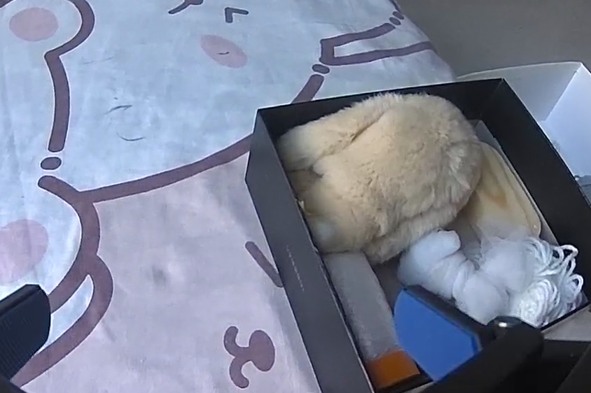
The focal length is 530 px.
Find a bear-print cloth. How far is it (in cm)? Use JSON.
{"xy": [54, 129], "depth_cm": 37.3}
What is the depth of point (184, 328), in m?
0.29
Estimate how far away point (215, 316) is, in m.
0.30
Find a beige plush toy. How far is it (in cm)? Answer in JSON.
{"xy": [384, 170], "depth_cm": 27.9}
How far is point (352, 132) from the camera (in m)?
0.30
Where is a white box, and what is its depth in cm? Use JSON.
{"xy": [582, 120], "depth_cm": 58.9}
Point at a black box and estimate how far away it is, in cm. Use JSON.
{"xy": [489, 104], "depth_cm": 36.4}
